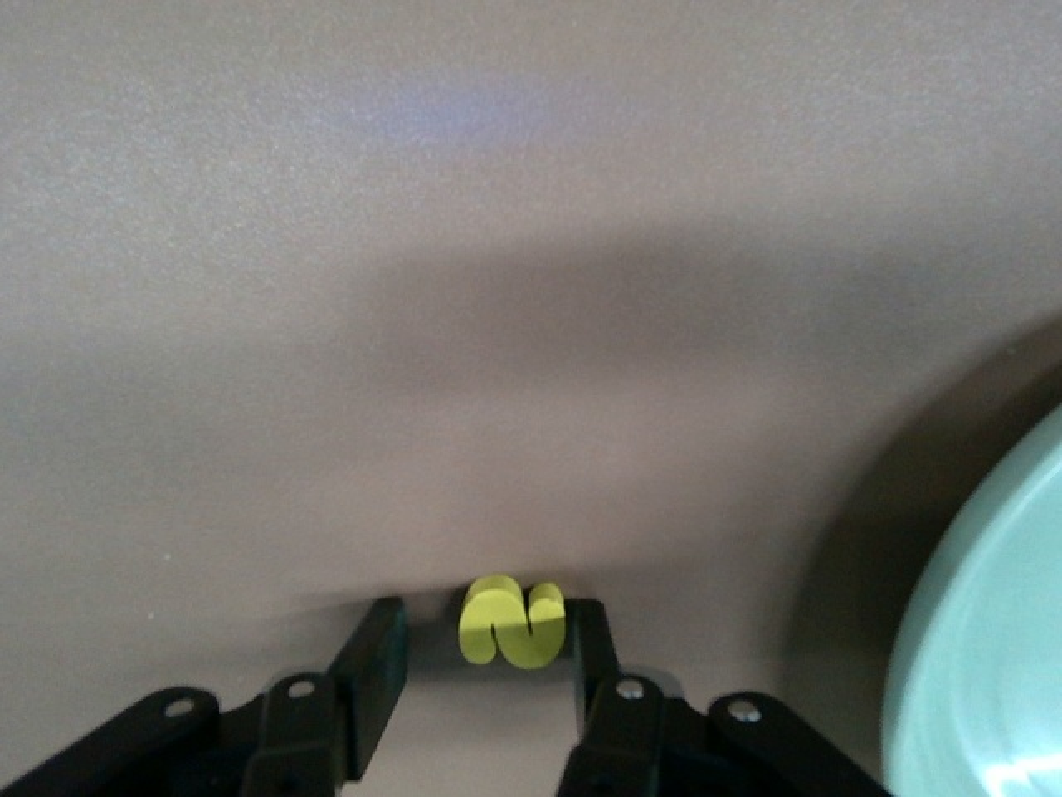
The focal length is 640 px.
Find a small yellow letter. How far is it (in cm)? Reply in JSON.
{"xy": [495, 621], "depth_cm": 14.6}
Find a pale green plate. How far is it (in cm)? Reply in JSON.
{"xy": [974, 671], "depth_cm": 15.4}
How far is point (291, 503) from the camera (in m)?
0.147
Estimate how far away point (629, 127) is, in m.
0.129
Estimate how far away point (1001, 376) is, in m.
0.142
